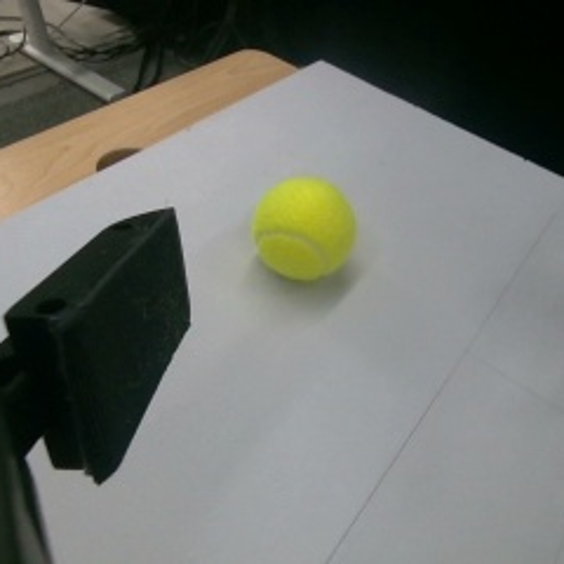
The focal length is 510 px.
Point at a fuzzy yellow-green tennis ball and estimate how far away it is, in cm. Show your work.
Position in the image: (301, 219)
Endpoints: (290, 179), (318, 278)
Size in the image = sqrt((318 - 290)^2 + (278 - 179)^2) = 103 px
True size: about 6.4 cm
Distance from the camera = focal length * true size / size in the image = 510 * 6.4 / 103 = 31.7 cm
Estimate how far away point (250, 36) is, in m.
1.453
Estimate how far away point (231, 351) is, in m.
0.303
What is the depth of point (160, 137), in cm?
46.8
